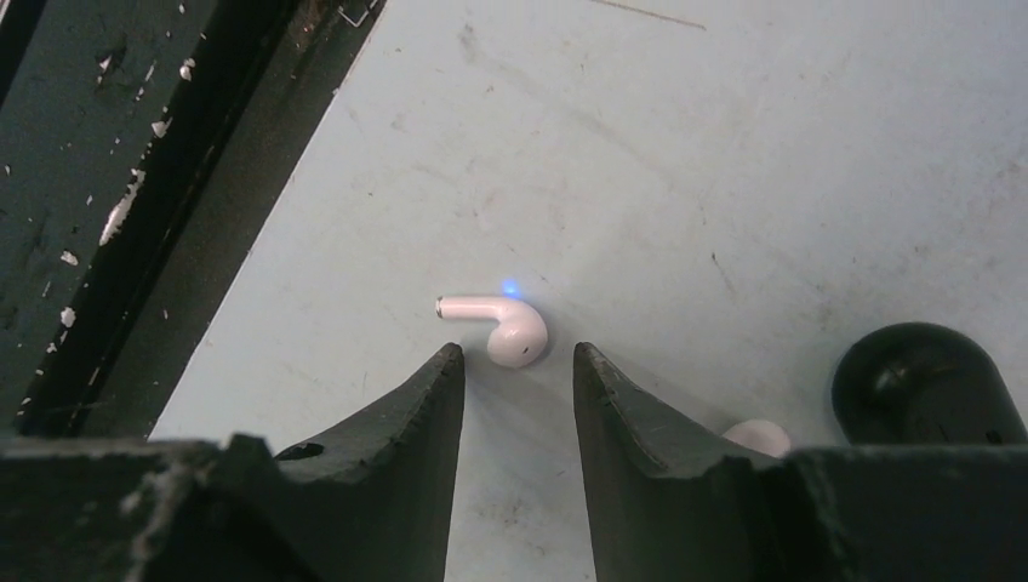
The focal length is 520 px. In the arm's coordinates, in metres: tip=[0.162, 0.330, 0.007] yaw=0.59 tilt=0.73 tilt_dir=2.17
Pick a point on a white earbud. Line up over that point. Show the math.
White earbud: at (521, 331)
Spot straight below the gripper: (515, 354)
Error right in the picture ≈ 0.002 m
Error up in the picture ≈ 0.007 m
Picture right, in the arm's axes = (cos(yaw), sin(yaw)) = (cos(0.59), sin(0.59)) = (0.831, 0.556)
Picture up, in the arm's axes = (-sin(yaw), cos(yaw)) = (-0.556, 0.831)
Move = error right × picture right + error up × picture up = 0.002 × (0.831, 0.556) + 0.007 × (-0.556, 0.831) = (-0.002, 0.007) m
Goal = tip + move = (0.162, 0.330) + (-0.002, 0.007) = (0.160, 0.337) m
Distance to move = √((-0.002)² + 0.007²) = 0.007 m
Already lined up (within 0.02 m)? 0.007 < 0.02, so yes
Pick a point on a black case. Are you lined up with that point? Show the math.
Black case: at (927, 382)
Spot straight below the gripper: (515, 354)
Error right in the picture ≈ 0.104 m
Error up in the picture ≈ -0.002 m
Picture right, in the arm's axes = (cos(yaw), sin(yaw)) = (cos(0.59), sin(0.59)) = (0.831, 0.556)
Picture up, in the arm's axes = (-sin(yaw), cos(yaw)) = (-0.556, 0.831)
Move = error right × picture right + error up × picture up = 0.104 × (0.831, 0.556) + (-0.002) × (-0.556, 0.831) = (0.088, 0.056) m
Goal = tip + move = (0.162, 0.330) + (0.088, 0.056) = (0.250, 0.386) m
Distance to move = √(0.088² + 0.056²) = 0.104 m
Lined up (within 0.02 m)? 0.104 ≥ 0.02, so no
